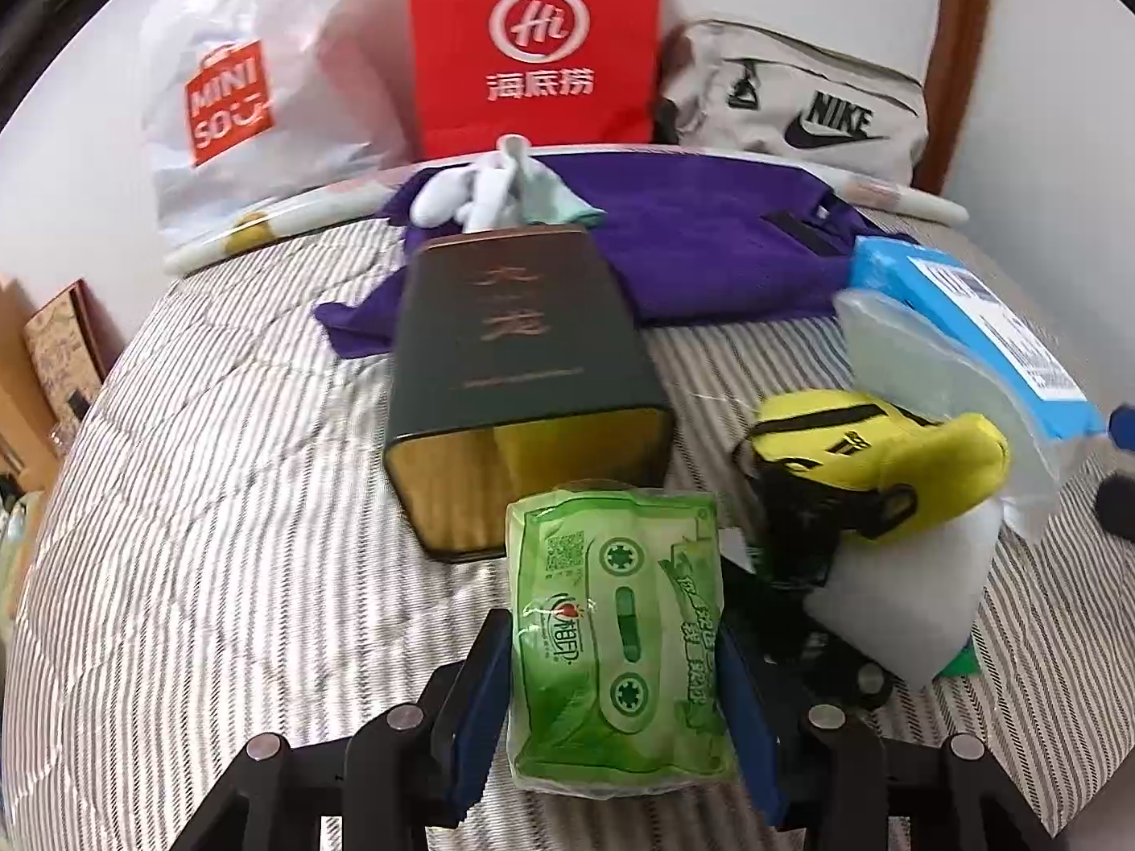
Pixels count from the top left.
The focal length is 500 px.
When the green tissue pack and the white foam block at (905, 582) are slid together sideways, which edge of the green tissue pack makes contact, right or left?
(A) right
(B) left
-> (A) right
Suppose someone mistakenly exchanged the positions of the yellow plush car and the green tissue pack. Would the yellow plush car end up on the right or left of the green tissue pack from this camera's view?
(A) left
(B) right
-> (A) left
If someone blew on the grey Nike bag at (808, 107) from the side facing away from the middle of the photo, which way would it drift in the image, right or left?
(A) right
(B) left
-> (B) left
